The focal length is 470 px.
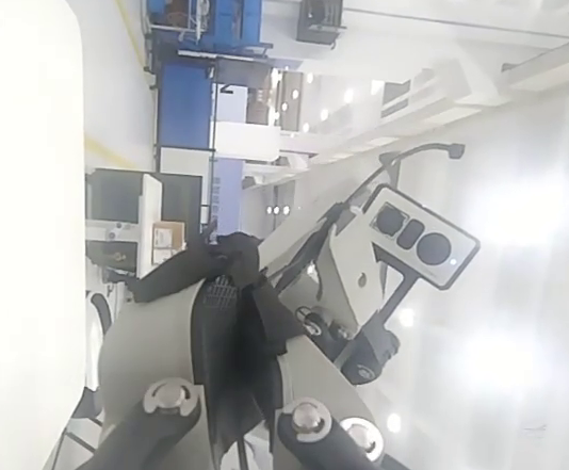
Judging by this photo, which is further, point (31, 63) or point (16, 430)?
point (31, 63)

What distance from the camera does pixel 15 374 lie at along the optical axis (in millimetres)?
473

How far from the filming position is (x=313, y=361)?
0.356ft

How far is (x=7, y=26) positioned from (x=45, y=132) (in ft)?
0.455

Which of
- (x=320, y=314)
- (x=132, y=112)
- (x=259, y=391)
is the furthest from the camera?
(x=132, y=112)

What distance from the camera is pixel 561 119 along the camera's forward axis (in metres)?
5.039

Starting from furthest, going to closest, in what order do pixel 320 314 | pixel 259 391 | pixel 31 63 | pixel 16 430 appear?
pixel 31 63, pixel 16 430, pixel 320 314, pixel 259 391

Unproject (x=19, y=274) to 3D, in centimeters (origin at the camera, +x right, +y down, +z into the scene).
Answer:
(-28.9, 4.7, 49.2)

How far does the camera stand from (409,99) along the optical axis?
20.280 feet

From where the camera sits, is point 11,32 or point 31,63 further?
point 31,63

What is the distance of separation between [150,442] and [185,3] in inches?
227.57

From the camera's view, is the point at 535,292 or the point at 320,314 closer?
the point at 320,314

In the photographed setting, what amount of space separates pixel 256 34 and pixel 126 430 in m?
5.606

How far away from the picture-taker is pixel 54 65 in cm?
60.1

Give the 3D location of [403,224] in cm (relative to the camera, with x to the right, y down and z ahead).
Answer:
(6.4, -0.2, 27.1)

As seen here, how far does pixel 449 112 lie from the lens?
597.4 centimetres

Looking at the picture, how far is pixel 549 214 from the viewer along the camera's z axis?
16.000 feet

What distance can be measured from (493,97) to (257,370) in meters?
5.936

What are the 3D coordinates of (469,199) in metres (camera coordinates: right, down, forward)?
(2.093, -0.325, 5.757)

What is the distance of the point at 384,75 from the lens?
19.149 ft

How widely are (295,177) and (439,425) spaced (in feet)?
12.064

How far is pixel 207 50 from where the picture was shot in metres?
5.489

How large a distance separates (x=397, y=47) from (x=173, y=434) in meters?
5.898
